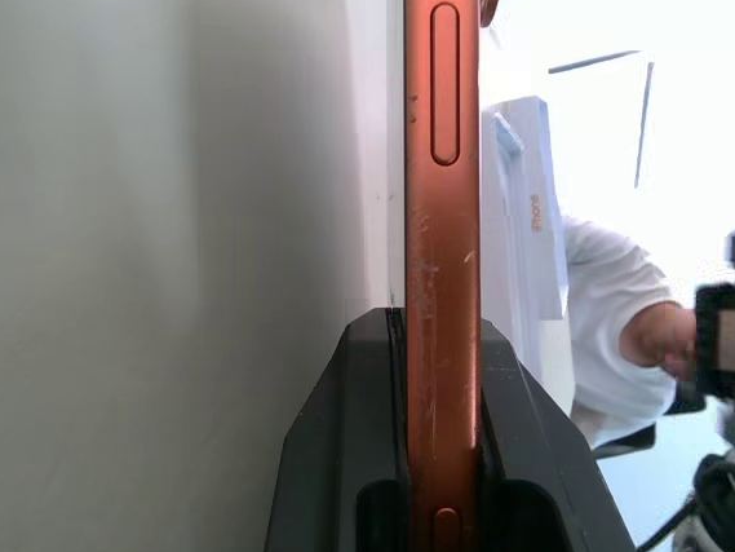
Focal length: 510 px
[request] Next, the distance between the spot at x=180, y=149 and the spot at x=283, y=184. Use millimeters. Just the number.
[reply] 30
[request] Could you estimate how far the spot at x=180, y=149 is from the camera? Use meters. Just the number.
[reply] 0.089
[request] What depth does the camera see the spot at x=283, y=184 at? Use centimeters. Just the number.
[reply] 11.5
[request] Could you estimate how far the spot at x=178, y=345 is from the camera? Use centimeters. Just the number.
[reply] 8.2
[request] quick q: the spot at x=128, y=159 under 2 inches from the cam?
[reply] nope
